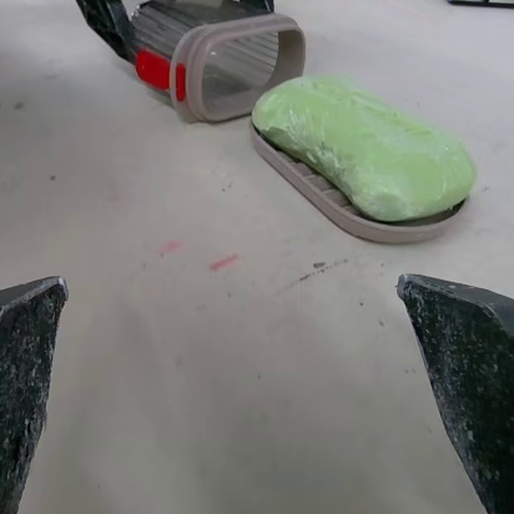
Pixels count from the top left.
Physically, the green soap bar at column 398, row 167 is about 89 mm in length.
